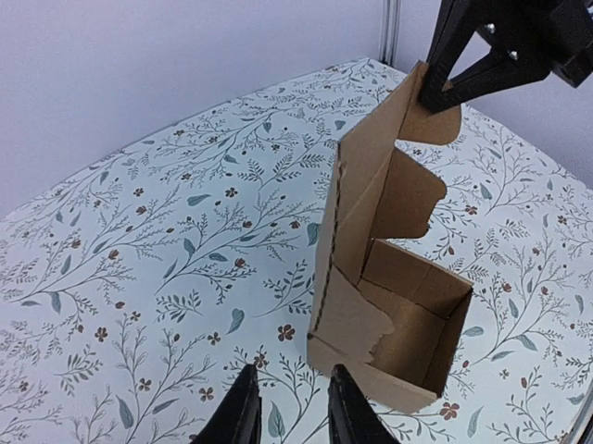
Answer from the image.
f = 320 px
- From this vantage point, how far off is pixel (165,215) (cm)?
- 38 cm
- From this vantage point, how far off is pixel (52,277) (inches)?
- 13 in
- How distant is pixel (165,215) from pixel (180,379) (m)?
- 0.21 m
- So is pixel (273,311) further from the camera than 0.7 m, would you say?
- No
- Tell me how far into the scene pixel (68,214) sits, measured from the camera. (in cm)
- 40 cm
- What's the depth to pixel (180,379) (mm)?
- 251 mm
